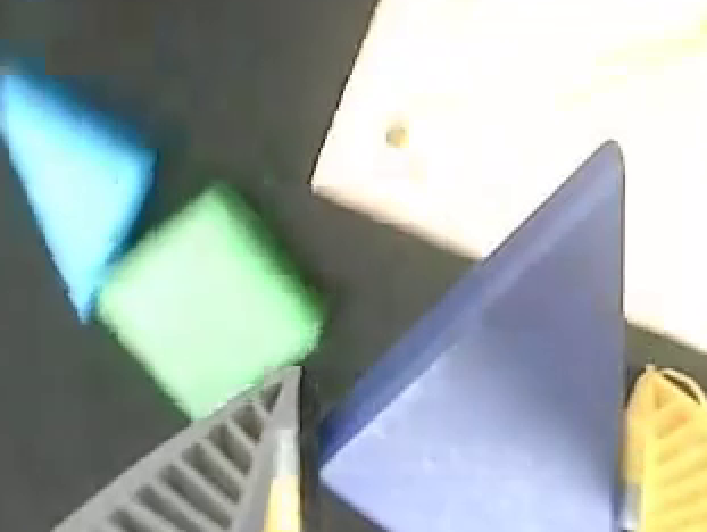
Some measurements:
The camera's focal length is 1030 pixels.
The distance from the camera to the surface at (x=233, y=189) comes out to 8.2 inches.
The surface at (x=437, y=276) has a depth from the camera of 8.3 inches.
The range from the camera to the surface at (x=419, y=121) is 7.7 inches.
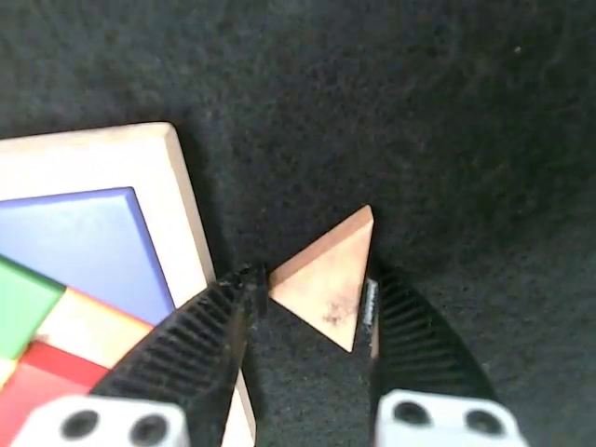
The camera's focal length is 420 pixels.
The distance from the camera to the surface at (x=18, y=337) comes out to 4.4 inches.
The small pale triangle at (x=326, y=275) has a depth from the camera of 4.3 inches.
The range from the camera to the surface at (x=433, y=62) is 3.3 inches.
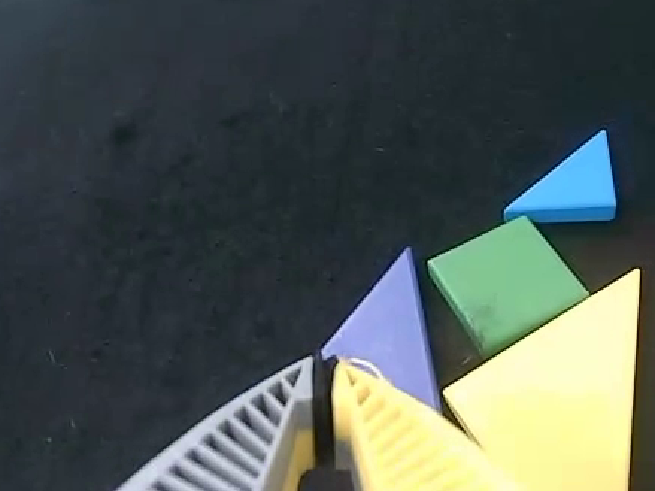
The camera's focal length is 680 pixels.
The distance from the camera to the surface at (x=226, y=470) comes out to 3.8 inches.
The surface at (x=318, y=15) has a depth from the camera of 11.8 inches.
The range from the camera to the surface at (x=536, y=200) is 8.3 inches.
